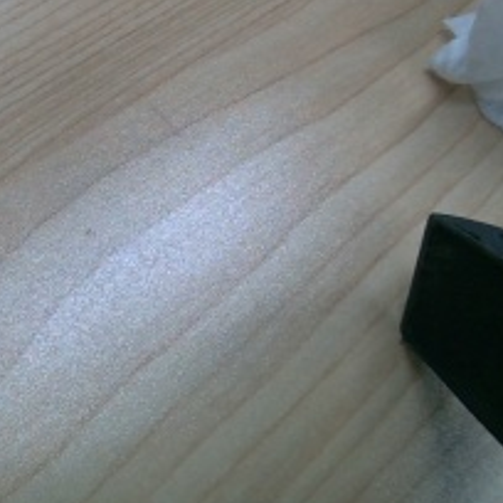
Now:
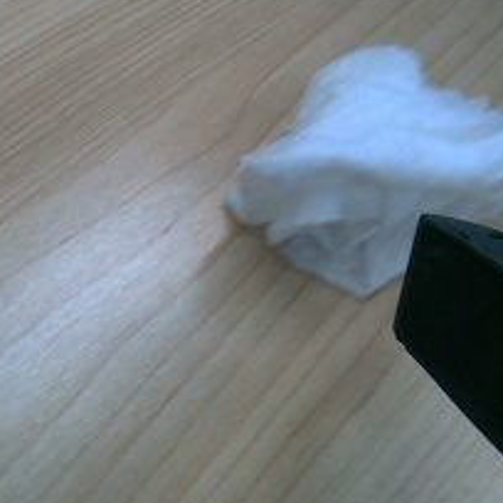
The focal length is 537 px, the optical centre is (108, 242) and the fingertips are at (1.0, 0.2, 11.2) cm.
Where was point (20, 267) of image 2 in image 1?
[203, 117]
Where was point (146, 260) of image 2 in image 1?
[342, 119]
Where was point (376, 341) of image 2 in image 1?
out of view
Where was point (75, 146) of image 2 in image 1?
[255, 2]
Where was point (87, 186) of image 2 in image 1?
[271, 41]
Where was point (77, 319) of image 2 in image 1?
[268, 172]
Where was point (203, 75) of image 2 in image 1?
out of view
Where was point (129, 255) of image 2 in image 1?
[323, 112]
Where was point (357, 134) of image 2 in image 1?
out of view
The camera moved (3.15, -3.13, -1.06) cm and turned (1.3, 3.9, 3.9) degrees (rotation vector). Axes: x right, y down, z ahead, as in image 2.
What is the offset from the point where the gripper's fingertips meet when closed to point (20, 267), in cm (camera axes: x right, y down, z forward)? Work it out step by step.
Same point in image 1: (203, 117)
Lens distortion: small
Without the rotation = (203, 117) rotated by (-1.3, -3.9, -3.9) degrees = (157, 126)
Parallax in y = 126 - 267 = -141 px
Pixels from centre = 126 - 242 = -116 px
Depth = (focal length × move down - pixels from centre × move ahead) / parallax = (537 × (-3.13) - (-116) × (-1.06)) / (-141) = (-1680.81 - 122.96) / (-141) = -1803.77 / (-141) = 12.8 cm
Right of the camera = (x - centre x) × depth / focal length = (20 - 108) × 12.8 / 537 = -2.1 cm
Down from the camera = (y - centre y) × depth / focal length = (267 - 242) × 12.8 / 537 = 0.6 cm
From the fingertips = (right, down, depth) - fingertips = (-2.1, 0.6, 12.8) - (1.0, 0.2, 11.2) = (-3.1, 0.4, 1.6) cm
Would the fingertips close on that exact spot? maybe
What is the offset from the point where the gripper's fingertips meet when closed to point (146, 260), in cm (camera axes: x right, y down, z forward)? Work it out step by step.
Same point in image 1: (342, 119)
Lens distortion: small
Without the rotation = (342, 119) rotated by (-1.3, -3.9, -3.9) degrees = (291, 121)
Parallax in x = 291 - 146 = 145 px
Pixels from centre = 291 - 108 = 183 px
Depth = (focal length × move right - pixels from centre × move ahead) / parallax = (537 × 3.15 - 183 × (-1.06)) / 145 = (1691.55 - (-193.98)) / 145 = 1885.53 / 145 = 13.0 cm
Right of the camera = (x - centre x) × depth / focal length = (146 - 108) × 13.0 / 537 = 0.9 cm
Down from the camera = (y - centre y) × depth / focal length = (260 - 242) × 13.0 / 537 = 0.4 cm
From the fingertips = (right, down, depth) - fingertips = (0.9, 0.4, 13.0) - (1.0, 0.2, 11.2) = (-0.1, 0.2, 1.8) cm
Would the fingertips close on that exact spot? no
